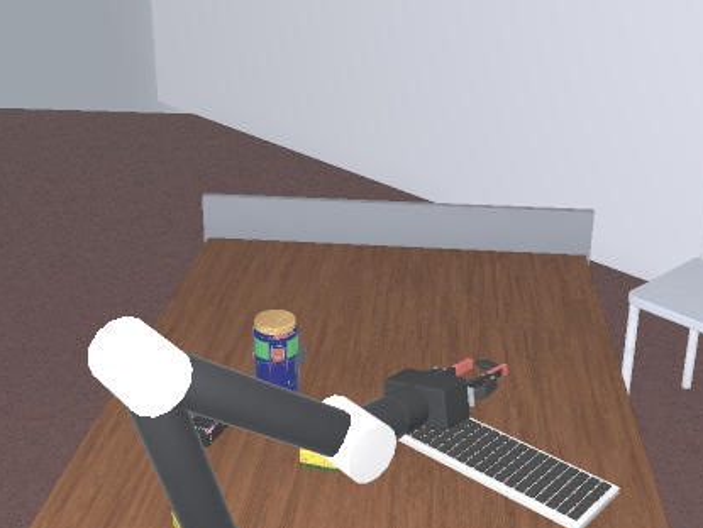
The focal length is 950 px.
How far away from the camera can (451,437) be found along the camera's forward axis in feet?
5.519

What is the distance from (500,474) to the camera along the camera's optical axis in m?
1.586

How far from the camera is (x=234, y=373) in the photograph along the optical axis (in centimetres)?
96.6

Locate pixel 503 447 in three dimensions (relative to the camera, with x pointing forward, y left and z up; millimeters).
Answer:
(1653, -258, -311)

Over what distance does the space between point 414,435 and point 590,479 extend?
299 millimetres

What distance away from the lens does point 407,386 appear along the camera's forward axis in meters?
1.161

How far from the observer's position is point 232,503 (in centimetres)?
153.9

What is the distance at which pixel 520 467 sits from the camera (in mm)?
1608

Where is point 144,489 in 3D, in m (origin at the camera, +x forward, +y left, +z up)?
(1.566, 0.336, -0.367)

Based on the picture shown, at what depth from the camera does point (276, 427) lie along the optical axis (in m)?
0.994

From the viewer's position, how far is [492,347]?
78.53 inches

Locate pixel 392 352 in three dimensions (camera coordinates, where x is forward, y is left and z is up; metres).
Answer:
(1.972, -0.082, -0.182)

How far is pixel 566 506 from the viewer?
151.6cm
